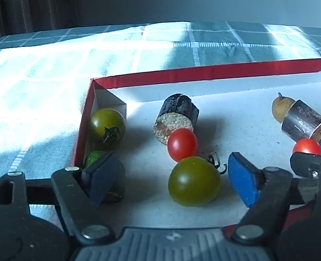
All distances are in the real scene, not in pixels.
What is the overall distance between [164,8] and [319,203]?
1141mm

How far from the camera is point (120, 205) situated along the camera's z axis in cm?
18.4

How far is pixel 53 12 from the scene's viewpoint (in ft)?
3.416

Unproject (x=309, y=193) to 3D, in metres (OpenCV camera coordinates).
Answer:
(0.054, 0.025, 0.084)

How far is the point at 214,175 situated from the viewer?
0.528 ft

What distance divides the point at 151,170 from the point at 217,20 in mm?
995

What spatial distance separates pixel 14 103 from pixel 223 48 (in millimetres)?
331

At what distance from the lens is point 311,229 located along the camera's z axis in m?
0.058

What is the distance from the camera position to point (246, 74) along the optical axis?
0.292 m

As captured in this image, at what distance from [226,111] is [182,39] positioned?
240mm

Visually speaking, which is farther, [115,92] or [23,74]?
[23,74]

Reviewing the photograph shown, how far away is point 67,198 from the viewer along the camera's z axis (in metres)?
0.082

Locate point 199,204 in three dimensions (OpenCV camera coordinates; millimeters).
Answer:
(25, 49, 168)

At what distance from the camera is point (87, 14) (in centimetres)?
117.1

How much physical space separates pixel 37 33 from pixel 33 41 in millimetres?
75

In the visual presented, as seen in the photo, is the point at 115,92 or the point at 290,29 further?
the point at 290,29

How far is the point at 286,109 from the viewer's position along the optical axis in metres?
0.235

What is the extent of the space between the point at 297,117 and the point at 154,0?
1.017 meters

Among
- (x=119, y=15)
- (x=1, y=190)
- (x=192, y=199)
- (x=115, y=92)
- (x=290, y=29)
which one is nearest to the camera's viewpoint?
(x=1, y=190)

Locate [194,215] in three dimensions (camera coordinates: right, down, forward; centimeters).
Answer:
(2.3, 6.0, 17.6)

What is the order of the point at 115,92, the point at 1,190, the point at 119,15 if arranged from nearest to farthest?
the point at 1,190 → the point at 115,92 → the point at 119,15

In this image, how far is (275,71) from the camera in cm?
29.5

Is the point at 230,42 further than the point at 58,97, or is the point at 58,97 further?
the point at 230,42
